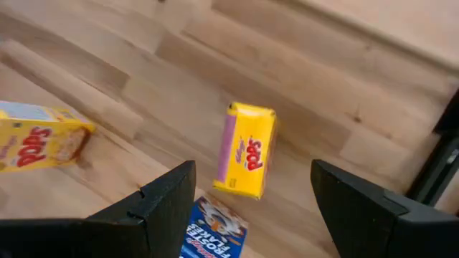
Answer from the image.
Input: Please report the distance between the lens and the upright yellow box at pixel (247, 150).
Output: 7.2 in.
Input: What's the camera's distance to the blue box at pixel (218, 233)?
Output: 9.7 in.
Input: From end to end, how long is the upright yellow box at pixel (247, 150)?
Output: 2.9 in.
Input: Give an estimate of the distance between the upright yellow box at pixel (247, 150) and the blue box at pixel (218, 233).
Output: 4.5 in.
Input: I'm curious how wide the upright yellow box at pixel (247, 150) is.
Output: 1.6 in.
